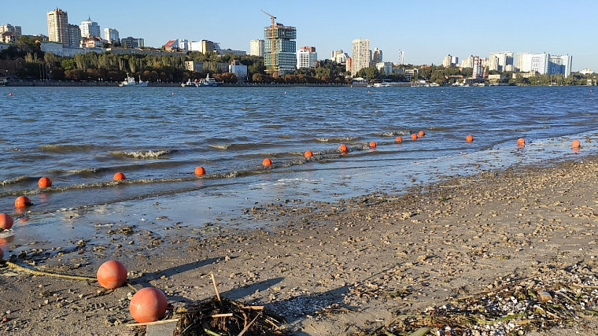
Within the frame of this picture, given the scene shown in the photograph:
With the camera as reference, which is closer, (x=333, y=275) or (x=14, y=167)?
(x=333, y=275)

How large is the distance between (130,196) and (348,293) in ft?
28.7

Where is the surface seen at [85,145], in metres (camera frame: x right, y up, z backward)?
(-9.70, 1.04, -23.42)

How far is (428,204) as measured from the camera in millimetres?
11758

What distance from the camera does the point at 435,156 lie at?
2136cm

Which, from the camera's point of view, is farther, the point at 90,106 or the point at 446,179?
the point at 90,106

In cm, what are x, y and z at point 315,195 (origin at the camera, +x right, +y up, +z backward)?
(44, -72, -1329)

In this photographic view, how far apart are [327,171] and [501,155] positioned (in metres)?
8.51

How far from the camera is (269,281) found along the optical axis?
696cm

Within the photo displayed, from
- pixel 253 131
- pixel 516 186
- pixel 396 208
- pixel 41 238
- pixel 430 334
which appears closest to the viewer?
pixel 430 334

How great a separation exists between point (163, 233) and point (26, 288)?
9.83ft

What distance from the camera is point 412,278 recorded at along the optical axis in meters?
6.83

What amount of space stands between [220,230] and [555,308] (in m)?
6.15

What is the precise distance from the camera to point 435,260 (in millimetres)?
7591

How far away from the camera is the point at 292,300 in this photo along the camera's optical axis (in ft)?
20.4

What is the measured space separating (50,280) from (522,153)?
1962cm

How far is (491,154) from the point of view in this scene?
21732 mm

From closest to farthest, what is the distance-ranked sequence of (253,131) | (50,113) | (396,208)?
(396,208) < (253,131) < (50,113)

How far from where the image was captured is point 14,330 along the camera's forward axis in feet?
18.7

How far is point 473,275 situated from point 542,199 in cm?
602

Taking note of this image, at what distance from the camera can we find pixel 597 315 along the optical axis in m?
5.32

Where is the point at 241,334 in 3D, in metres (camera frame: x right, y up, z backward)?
(-0.56, -1.61, -4.95)

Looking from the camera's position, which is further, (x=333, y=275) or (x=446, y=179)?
(x=446, y=179)
